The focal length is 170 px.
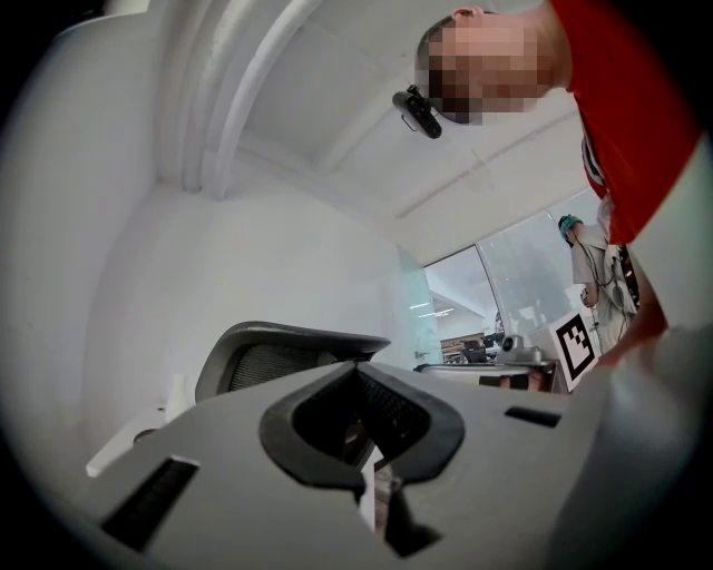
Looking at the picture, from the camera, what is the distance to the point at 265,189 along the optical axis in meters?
1.333

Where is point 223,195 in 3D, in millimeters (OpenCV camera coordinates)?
(-1017, -678, 1009)

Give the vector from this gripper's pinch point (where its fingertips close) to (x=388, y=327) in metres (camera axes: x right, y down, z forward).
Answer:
(0.317, 0.393, 1.518)

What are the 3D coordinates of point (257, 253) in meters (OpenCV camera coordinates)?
(-0.710, -0.219, 1.113)

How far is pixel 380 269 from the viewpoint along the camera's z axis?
1.894 meters

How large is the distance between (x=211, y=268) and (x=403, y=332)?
1774 mm

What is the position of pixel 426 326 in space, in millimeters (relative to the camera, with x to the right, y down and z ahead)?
(880, 545, 1973)

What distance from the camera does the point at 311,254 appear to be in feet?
4.665

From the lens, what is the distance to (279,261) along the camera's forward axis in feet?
3.957

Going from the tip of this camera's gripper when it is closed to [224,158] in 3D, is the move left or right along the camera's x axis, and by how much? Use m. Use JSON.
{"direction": "left", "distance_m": 0.796}

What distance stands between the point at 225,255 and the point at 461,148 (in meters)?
3.019

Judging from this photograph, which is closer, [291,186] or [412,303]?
[291,186]

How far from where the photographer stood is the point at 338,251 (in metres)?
1.626

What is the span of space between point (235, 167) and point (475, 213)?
2.977 m

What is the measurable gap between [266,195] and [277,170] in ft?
1.583

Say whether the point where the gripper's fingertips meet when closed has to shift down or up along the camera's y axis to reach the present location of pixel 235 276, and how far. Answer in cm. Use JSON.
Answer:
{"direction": "up", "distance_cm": 9.6}

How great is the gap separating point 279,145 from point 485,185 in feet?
9.535

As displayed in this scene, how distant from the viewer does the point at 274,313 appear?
3.490 feet

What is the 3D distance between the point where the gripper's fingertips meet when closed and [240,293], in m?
1.120

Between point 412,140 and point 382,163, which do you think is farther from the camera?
point 382,163

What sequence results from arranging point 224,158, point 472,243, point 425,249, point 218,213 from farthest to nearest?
point 425,249 → point 472,243 → point 218,213 → point 224,158

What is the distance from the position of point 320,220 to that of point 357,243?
46.8cm

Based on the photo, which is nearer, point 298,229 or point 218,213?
point 218,213

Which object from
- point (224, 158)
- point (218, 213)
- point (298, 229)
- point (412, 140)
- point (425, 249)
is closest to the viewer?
point (224, 158)

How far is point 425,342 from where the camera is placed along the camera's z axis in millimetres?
1855

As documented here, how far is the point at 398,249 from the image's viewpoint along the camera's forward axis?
7.531 ft

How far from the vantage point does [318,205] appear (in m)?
1.698
